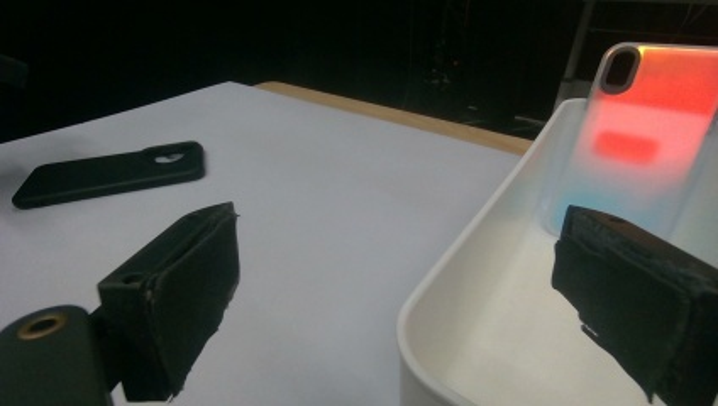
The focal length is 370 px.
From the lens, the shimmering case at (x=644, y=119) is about 25.2 centimetres away.
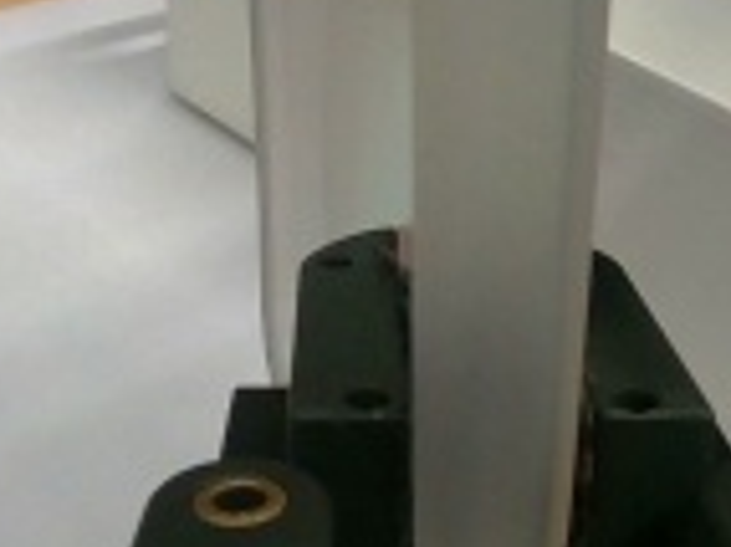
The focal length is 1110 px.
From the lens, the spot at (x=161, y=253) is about 33.4 centimetres away.
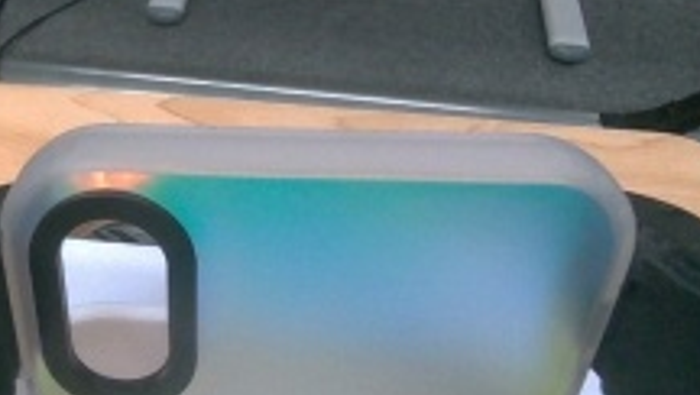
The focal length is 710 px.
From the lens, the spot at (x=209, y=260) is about 7.5 centimetres away.
